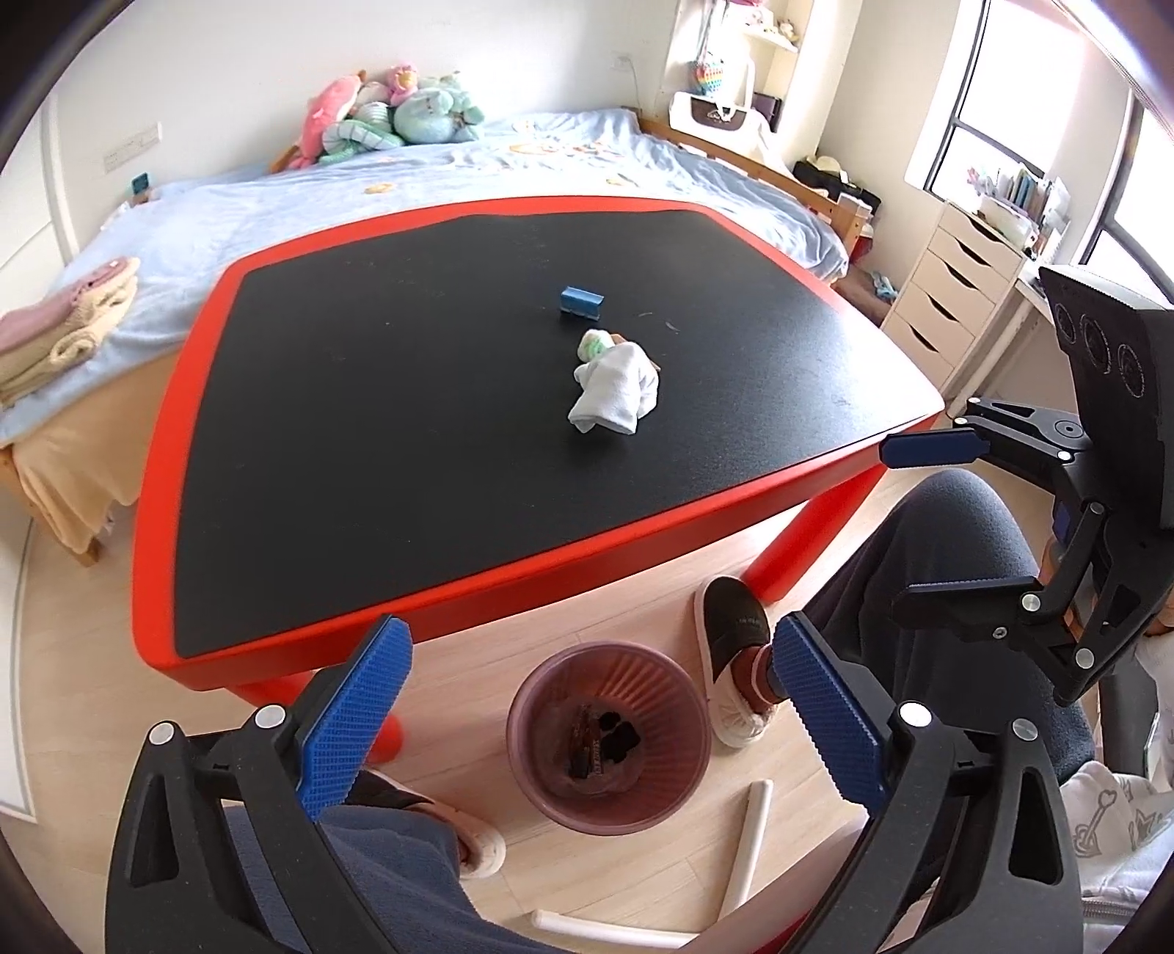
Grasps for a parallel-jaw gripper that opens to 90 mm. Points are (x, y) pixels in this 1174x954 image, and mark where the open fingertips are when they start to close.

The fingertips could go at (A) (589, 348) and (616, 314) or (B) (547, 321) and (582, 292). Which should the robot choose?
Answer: B

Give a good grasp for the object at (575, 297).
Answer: [[543, 299], [618, 324]]

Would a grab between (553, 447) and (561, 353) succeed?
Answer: No

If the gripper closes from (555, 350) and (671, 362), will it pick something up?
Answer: No

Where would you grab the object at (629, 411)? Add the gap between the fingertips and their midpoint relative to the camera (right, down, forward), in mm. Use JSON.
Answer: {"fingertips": [[562, 388], [655, 410]], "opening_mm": 56, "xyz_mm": [10, -58, 263]}

